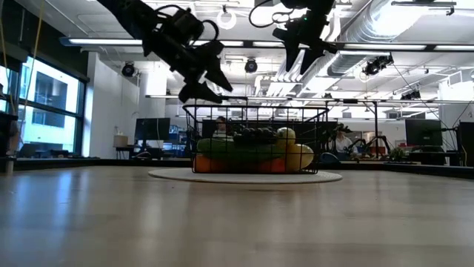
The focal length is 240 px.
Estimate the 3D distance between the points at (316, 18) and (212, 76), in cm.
28.8
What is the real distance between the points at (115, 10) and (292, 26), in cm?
42.6
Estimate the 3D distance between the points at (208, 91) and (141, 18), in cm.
21.6
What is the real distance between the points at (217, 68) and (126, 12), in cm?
21.6
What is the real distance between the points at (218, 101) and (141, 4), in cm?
26.9
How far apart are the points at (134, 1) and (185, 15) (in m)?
0.116
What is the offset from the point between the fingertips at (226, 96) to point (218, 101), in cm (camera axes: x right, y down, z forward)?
-1.9, 1.3, 1.4
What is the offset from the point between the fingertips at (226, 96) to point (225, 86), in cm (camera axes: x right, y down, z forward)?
0.0, -1.7, -3.3
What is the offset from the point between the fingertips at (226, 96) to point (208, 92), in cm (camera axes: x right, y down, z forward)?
-4.6, -1.2, 1.6
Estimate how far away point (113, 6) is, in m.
0.502
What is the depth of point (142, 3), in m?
0.515
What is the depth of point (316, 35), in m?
0.603
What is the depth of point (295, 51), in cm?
60.9
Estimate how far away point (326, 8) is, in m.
0.572
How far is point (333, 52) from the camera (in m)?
0.644
